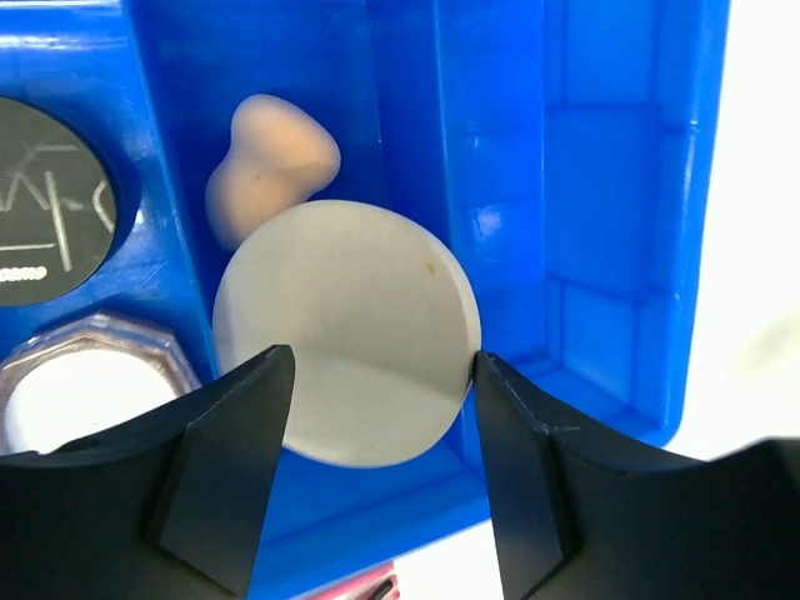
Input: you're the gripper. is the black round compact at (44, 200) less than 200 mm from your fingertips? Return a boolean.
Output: true
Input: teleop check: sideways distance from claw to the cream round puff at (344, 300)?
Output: 1.1 cm left.
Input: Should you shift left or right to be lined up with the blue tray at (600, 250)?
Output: I'm going with right.
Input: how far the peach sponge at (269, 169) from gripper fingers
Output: About 7.2 cm straight-line.
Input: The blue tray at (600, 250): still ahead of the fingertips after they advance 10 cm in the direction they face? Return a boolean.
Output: false
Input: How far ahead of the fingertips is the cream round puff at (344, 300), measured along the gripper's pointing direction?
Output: Looks like 1.4 cm.
